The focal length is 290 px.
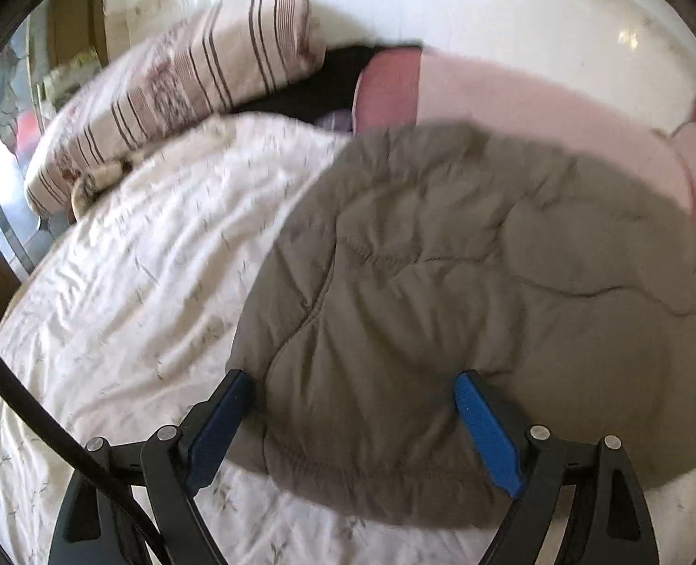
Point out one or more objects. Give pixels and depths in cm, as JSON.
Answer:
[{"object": "white sheet", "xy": [122, 286], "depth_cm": 23.7}, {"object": "striped pillow", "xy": [169, 91], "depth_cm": 33.3}]

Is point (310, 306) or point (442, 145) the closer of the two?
point (310, 306)

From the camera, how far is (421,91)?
1.152 feet

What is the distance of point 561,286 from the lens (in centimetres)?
12.4

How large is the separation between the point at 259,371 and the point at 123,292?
231 millimetres

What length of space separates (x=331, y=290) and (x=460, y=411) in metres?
0.079

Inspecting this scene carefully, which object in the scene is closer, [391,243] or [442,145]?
[391,243]

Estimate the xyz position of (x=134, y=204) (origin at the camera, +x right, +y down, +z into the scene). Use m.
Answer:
(-0.339, -0.128, 0.350)

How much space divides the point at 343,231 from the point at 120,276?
271 mm

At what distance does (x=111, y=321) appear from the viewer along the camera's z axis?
20.5cm

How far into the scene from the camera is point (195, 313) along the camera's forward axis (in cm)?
21.0

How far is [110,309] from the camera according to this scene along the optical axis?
21.5 cm

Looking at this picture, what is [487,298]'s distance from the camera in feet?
0.413

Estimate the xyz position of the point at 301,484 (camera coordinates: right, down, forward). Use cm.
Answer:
(-1.9, 8.2, 9.5)

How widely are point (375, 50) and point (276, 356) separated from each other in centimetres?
59.3

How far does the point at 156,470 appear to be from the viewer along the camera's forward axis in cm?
4.8

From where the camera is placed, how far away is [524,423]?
6.8 centimetres

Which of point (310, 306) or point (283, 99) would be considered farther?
point (283, 99)
